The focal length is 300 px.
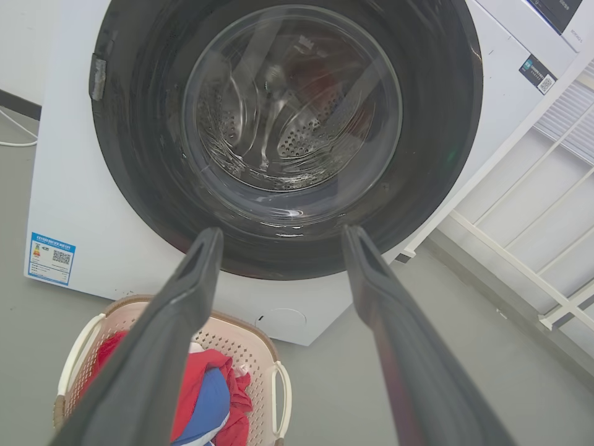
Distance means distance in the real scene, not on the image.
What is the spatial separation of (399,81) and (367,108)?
59 mm

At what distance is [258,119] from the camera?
0.450m

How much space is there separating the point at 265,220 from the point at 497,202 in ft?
5.766

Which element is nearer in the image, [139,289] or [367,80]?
[367,80]

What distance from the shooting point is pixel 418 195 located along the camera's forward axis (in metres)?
0.463

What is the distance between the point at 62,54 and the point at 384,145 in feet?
1.406

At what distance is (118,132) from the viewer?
0.373 meters

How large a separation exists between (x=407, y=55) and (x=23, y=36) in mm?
1025

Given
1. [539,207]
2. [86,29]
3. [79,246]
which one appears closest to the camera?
[86,29]

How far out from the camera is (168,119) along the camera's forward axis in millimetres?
399

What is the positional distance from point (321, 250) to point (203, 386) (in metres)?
0.278

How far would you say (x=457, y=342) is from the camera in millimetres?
1168

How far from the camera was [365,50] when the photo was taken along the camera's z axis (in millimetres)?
375

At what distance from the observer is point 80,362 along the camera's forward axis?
1.287ft

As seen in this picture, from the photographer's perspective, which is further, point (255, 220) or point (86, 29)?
point (255, 220)

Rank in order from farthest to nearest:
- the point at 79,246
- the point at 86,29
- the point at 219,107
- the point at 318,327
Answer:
the point at 318,327
the point at 79,246
the point at 219,107
the point at 86,29

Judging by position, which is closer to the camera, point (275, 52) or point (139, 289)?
point (275, 52)

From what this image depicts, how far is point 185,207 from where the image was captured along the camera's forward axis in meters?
0.453

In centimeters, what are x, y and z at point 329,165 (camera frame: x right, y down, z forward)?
(5.4, -9.6, 50.1)

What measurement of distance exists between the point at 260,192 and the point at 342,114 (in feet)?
0.610

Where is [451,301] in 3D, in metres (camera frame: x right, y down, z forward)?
(0.719, 0.368, 1.419)

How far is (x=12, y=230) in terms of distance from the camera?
2.033ft

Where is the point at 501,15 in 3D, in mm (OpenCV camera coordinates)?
(262, -265, 369)
